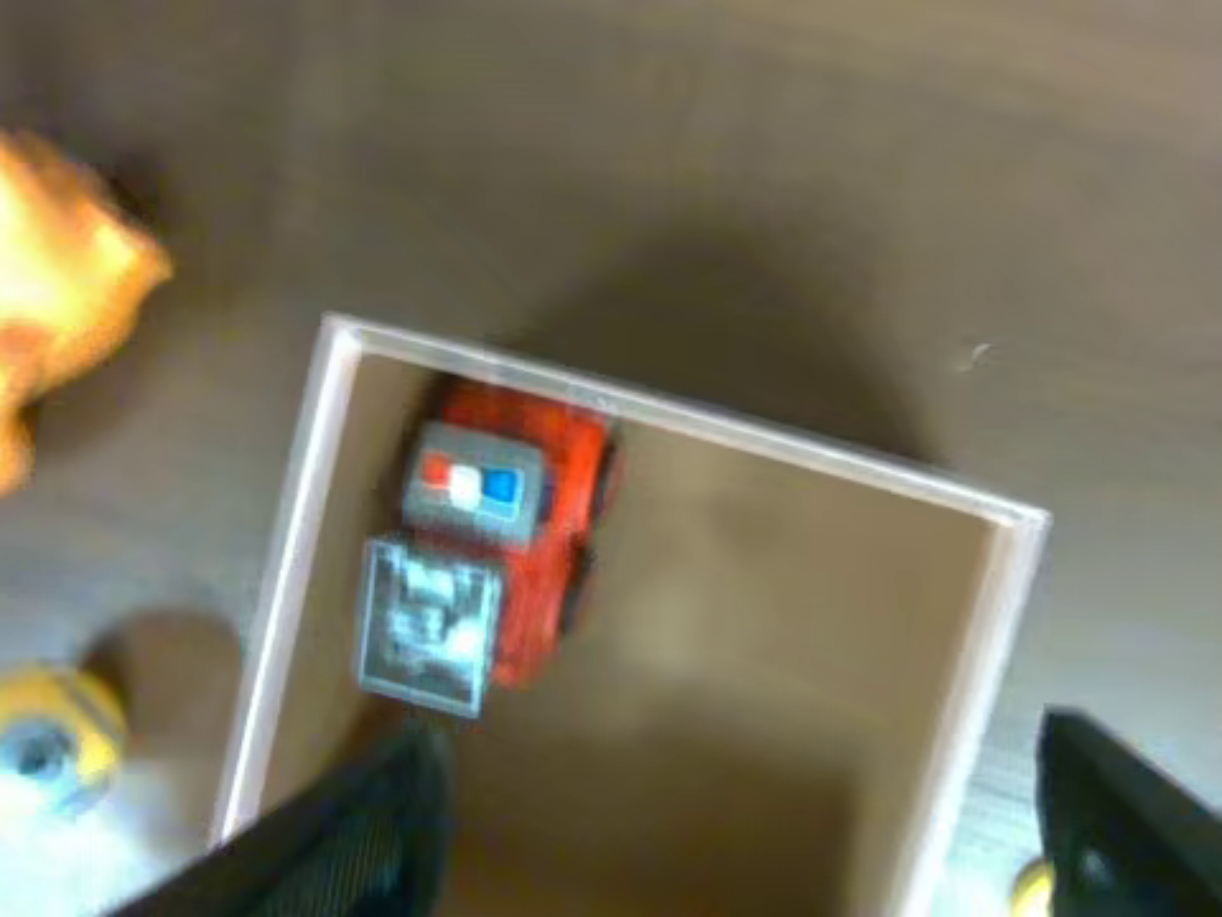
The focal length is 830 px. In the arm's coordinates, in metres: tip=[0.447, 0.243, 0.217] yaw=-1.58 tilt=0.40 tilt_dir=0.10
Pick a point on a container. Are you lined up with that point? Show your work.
Container: pixel (719, 773)
Where the gripper would land: (751, 531)
Gap right in the image ≈ -0.012 m
Gap up in the image ≈ -0.094 m
Image right, in the arm's axes = (cos(yaw), sin(yaw)) = (cos(-1.58), sin(-1.58)) = (-0.009, -1.000)
Image up, in the arm's axes = (-sin(yaw), cos(yaw)) = (1.000, -0.009)
Move = gap right × image right + gap up × image up = -0.012 × (-0.009, -1.000) + (-0.094) × (1.000, -0.009) = (-0.094, 0.013) m
Goal = tip + move = (0.447, 0.243) + (-0.094, 0.013) = (0.353, 0.256) m
Length of the move = √((-0.094)² + 0.013²) = 0.095 m
Lined up (within 0.02 m)? 0.095 ≥ 0.02, so no
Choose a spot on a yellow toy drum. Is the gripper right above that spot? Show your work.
Yellow toy drum: pixel (24, 750)
Where the gripper would land: (751, 531)
Gap right in the image ≈ -0.255 m
Gap up in the image ≈ -0.075 m
Image right, in the arm's axes = (cos(yaw), sin(yaw)) = (cos(-1.58), sin(-1.58)) = (-0.009, -1.000)
Image up, in the arm's axes = (-sin(yaw), cos(yaw)) = (1.000, -0.009)
Move = gap right × image right + gap up × image up = -0.255 × (-0.009, -1.000) + (-0.075) × (1.000, -0.009) = (-0.073, 0.256) m
Goal = tip + move = (0.447, 0.243) + (-0.073, 0.256) = (0.374, 0.499) m
Length of the move = √((-0.073)² + 0.256²) = 0.266 m
Lined up (within 0.02 m)? 0.266 ≥ 0.02, so no
